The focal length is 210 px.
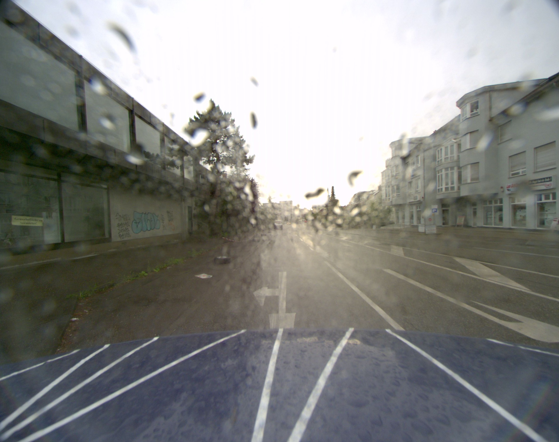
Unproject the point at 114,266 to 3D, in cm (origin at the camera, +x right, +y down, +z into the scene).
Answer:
(-588, 161, 747)

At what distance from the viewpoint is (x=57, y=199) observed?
7.80 m

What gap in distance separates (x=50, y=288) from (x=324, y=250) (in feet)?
34.3

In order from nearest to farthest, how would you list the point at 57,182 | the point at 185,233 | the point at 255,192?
1. the point at 57,182
2. the point at 185,233
3. the point at 255,192

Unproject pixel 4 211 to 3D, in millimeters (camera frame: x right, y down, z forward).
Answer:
(-9777, -335, 7522)

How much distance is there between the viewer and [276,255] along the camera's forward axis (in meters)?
10.4

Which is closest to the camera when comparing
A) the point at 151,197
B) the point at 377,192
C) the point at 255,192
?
the point at 151,197

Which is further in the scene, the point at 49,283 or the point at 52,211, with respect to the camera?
the point at 52,211

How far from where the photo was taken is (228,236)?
21.9m

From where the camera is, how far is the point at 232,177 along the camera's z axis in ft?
111

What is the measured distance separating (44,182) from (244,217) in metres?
21.5

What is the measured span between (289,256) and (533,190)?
59.5 ft

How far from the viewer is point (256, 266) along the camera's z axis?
8050mm

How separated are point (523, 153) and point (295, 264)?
65.5 feet

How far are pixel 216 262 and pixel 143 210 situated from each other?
26.0ft

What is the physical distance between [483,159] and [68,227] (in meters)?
28.9

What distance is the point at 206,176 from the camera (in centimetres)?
2238

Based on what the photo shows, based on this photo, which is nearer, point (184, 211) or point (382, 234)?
point (184, 211)

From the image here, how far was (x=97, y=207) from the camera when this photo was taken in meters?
11.4

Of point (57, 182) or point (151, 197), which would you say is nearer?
point (57, 182)

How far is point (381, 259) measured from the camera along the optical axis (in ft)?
28.0

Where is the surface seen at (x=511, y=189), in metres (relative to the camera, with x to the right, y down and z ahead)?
(18.08, -2.45, 16.06)

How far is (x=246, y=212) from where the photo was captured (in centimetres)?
2709
